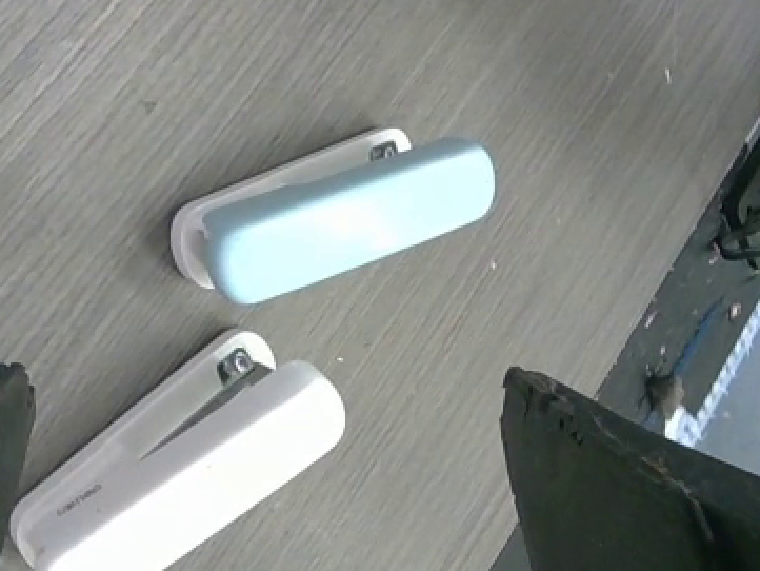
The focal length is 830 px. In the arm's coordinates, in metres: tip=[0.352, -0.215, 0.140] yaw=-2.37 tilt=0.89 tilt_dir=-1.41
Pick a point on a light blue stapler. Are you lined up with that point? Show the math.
Light blue stapler: at (329, 213)
Spot straight below the gripper: (27, 278)
Gap right in the picture ≈ 0.080 m
Gap up in the picture ≈ 0.019 m
Picture right, in the arm's axes = (cos(yaw), sin(yaw)) = (cos(-2.37), sin(-2.37)) = (-0.717, -0.697)
Picture up, in the arm's axes = (-sin(yaw), cos(yaw)) = (0.697, -0.717)
Move = gap right × picture right + gap up × picture up = 0.080 × (-0.717, -0.697) + 0.019 × (0.697, -0.717) = (-0.044, -0.069) m
Goal = tip + move = (0.352, -0.215) + (-0.044, -0.069) = (0.308, -0.284) m
Length of the move = √((-0.044)² + (-0.069)²) = 0.082 m
Lined up (within 0.02 m)? 0.082 ≥ 0.02, so no
